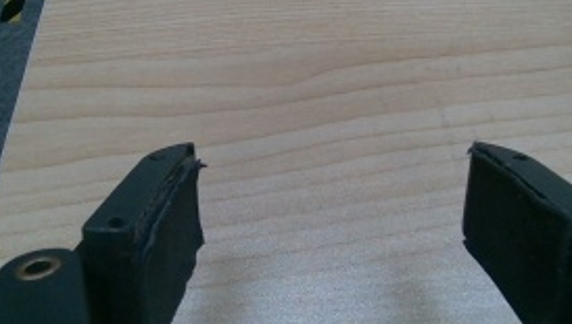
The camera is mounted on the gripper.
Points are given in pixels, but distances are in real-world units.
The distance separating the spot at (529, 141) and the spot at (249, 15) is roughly 12.4 cm.
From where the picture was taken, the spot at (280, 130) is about 16.8 cm away.
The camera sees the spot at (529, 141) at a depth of 16.4 cm.
